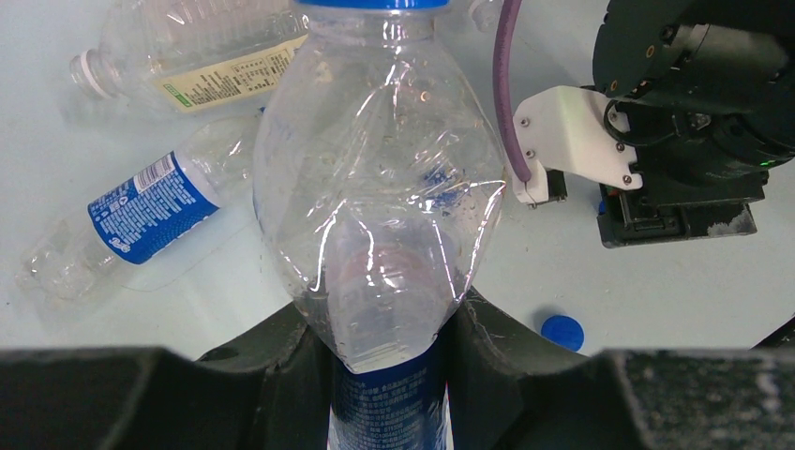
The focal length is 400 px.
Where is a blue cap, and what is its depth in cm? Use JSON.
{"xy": [562, 330], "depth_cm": 31.2}
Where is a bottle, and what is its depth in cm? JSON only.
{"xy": [112, 234], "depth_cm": 29.6}
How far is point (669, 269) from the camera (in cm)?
32.7
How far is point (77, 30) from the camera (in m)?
0.41
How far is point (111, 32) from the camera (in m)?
0.32
